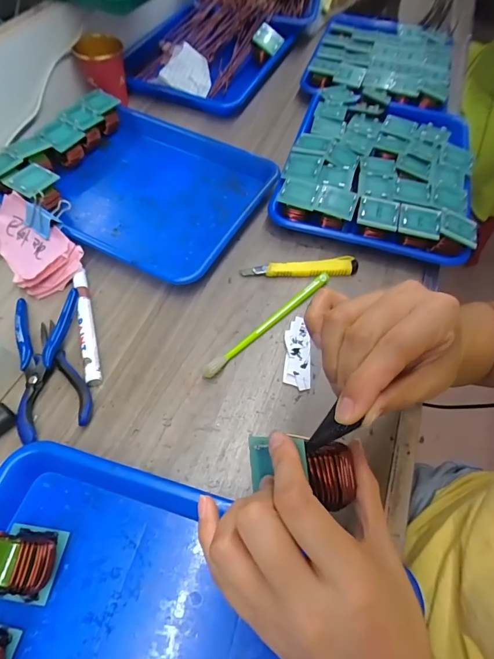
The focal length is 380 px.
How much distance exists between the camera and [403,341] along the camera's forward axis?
0.578ft

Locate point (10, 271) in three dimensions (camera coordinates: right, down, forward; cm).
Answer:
(-27.1, -6.6, 43.1)

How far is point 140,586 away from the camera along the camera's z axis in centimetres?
28.1

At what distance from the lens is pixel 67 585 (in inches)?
11.00

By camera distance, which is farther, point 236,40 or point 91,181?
point 236,40

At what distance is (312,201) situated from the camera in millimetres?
452

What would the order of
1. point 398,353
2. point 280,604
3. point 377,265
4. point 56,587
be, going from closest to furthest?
point 280,604
point 398,353
point 56,587
point 377,265

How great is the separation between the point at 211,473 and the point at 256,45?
783 millimetres

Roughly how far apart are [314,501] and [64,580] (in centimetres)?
23.8

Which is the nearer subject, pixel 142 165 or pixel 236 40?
pixel 142 165

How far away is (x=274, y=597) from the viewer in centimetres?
14.9

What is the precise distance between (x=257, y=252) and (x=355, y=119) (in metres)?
0.27

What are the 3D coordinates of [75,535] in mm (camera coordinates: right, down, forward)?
(-135, 162, 296)

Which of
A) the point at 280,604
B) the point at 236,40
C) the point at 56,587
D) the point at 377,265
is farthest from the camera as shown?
the point at 236,40

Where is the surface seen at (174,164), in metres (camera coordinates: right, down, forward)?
(-0.109, -0.247, 0.561)

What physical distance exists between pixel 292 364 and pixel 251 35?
2.300 ft

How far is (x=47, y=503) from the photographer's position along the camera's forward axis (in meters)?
0.31

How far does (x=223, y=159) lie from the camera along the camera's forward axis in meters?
0.55

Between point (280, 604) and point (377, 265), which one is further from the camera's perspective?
point (377, 265)

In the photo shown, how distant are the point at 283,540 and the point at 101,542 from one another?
210mm

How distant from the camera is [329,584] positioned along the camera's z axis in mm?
145

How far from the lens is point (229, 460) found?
1.098 ft

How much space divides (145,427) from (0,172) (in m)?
0.37
